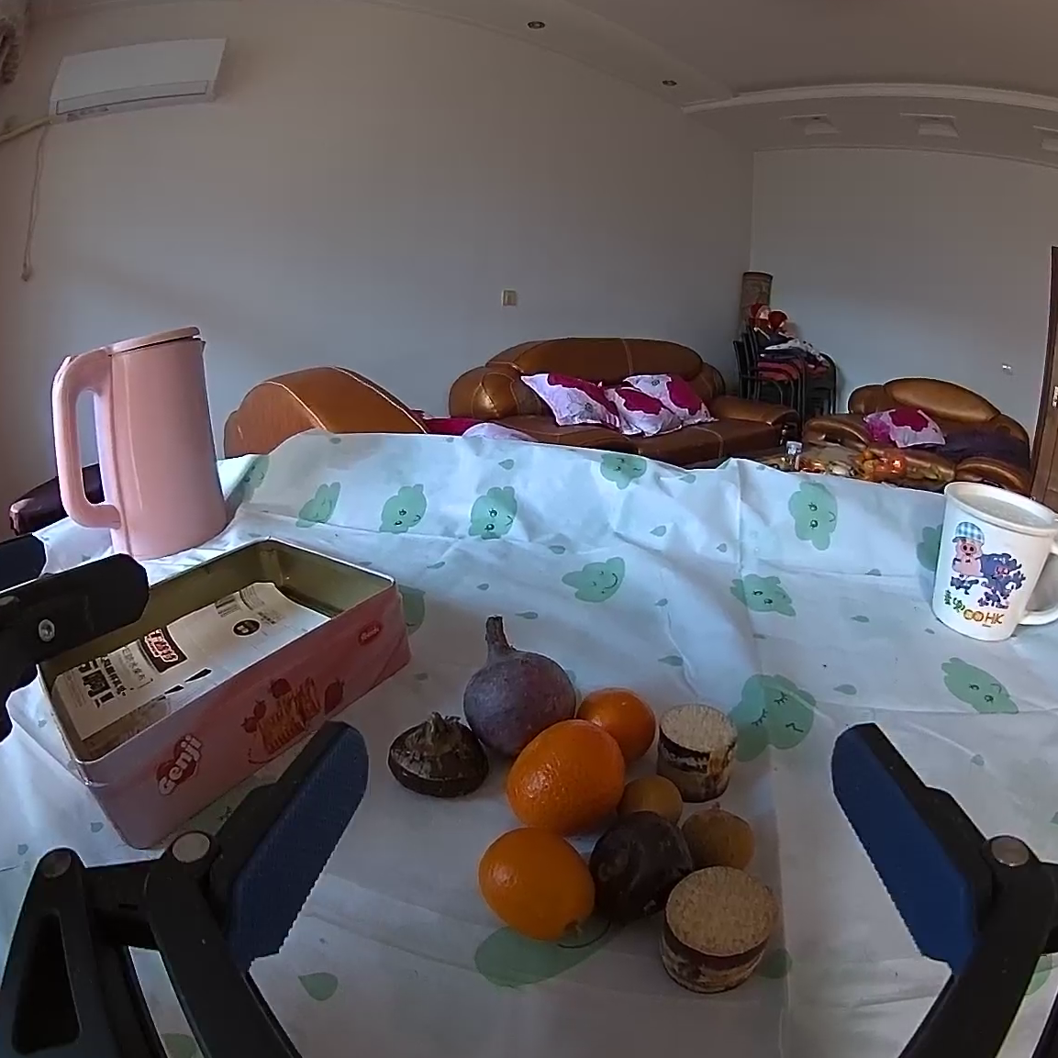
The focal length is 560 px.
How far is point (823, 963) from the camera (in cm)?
14.1
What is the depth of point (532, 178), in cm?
265.5
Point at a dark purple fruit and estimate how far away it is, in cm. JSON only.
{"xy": [639, 858], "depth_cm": 16.4}
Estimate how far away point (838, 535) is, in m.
0.45
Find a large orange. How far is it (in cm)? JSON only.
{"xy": [562, 784], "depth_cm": 18.8}
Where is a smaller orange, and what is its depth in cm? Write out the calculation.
Position in the image: (614, 709)
Opposite edges: (592, 692), (651, 746)
Size in the image = sqrt((651 - 592)^2 + (746 - 692)^2) = 80 px
True size: about 3.4 cm
Depth = focal length * true size / size in the image = 560 * 3.4 / 80 = 23.8 cm
